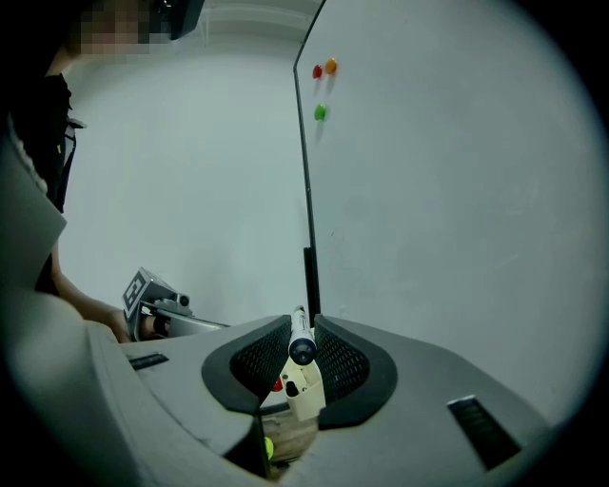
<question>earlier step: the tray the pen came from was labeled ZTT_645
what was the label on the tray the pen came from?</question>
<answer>the tray was labeled ZTT_645.</answer>
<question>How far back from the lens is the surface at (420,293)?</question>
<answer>0.082 meters</answer>
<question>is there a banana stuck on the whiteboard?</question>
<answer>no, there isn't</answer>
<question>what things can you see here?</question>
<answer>there's a whiteboard with a few colored magnets, a gripper with a marker between its jaws, and part of a person at the left next to a device with a black and white square tag.</answer>
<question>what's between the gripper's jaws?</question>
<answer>a white marker with a dark end</answer>
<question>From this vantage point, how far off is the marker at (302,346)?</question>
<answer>0.083 meters</answer>
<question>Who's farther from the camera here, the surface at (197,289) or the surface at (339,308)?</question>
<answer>The surface at (197,289)</answer>
